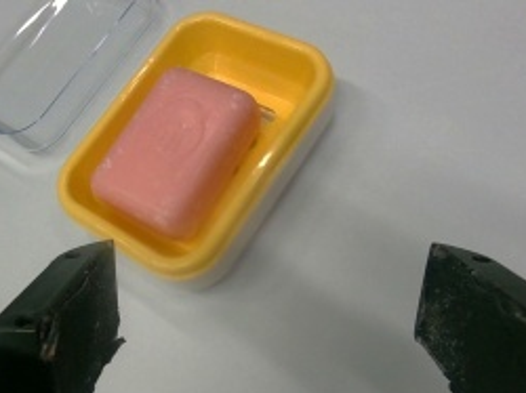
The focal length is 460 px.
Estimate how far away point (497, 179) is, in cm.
21.0
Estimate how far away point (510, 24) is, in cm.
23.5
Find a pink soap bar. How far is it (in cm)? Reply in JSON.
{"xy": [179, 150], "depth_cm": 20.5}
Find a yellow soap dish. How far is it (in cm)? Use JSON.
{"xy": [304, 72], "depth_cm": 22.0}
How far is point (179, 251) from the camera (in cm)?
20.5
